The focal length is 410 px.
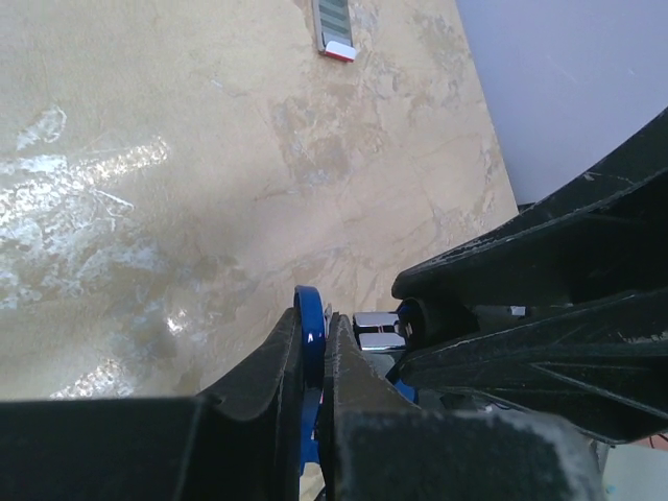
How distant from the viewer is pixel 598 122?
1.807 feet

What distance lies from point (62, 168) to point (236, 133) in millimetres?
120

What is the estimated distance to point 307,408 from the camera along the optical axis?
11.9 centimetres

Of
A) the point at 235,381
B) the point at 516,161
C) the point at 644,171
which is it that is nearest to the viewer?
the point at 235,381

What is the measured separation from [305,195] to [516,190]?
1.502 ft

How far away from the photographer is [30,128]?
21.8 centimetres

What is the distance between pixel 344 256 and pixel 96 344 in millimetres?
210

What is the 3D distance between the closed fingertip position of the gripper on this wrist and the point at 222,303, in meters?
0.161

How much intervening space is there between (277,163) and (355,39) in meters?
0.175

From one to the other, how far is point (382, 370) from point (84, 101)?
231 millimetres

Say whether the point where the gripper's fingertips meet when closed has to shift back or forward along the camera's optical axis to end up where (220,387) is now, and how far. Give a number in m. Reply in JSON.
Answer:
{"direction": "back", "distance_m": 0.068}

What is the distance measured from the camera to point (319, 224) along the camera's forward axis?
35.8 centimetres

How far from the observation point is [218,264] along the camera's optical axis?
0.289m

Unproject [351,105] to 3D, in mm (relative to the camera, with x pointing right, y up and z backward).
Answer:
(10, 144, -395)

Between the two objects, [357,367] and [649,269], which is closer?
[357,367]

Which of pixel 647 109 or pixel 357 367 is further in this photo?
pixel 647 109

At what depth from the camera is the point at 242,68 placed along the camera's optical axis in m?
0.313

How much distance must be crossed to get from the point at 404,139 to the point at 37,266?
0.358 meters

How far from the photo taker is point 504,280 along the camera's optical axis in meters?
0.139

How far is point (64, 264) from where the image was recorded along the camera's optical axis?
225 millimetres

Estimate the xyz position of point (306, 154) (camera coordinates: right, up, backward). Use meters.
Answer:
(-0.030, 0.086, -0.352)

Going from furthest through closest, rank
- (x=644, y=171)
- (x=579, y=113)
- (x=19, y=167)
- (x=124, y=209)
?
(x=579, y=113)
(x=124, y=209)
(x=19, y=167)
(x=644, y=171)

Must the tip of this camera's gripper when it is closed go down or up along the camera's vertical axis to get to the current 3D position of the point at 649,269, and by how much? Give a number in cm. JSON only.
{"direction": "up", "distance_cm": 1.9}

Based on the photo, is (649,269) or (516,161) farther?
(516,161)

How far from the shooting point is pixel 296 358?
0.106 metres

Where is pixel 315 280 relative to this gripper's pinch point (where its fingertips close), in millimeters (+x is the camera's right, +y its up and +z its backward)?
(-13, 2, -202)

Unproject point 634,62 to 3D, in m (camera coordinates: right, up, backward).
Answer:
(0.362, 0.237, -0.496)
